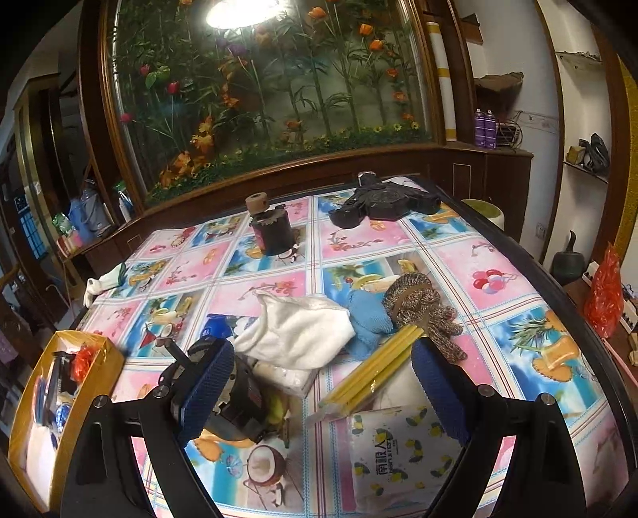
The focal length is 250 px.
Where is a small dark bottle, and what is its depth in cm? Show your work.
Position in the image: (271, 225)
Edge pixels: (260, 192), (279, 254)
Span in pixels = √((279 - 260)² + (254 - 192)²) = 65 px
True span ≈ 9.7 cm
Distance = focal length × true span / span in pixels = 250 × 9.7 / 65 = 37.3 cm
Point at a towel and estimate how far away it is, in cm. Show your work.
Position in the image: (302, 333)
Edge pixels: (258, 316), (343, 345)
Span in pixels = √((343 - 258)² + (345 - 316)²) = 90 px
True span ≈ 6.2 cm
Distance = focal length × true span / span in pixels = 250 × 6.2 / 90 = 17.2 cm
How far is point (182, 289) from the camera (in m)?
0.341
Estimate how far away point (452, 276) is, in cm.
25.1
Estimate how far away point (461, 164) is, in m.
1.061
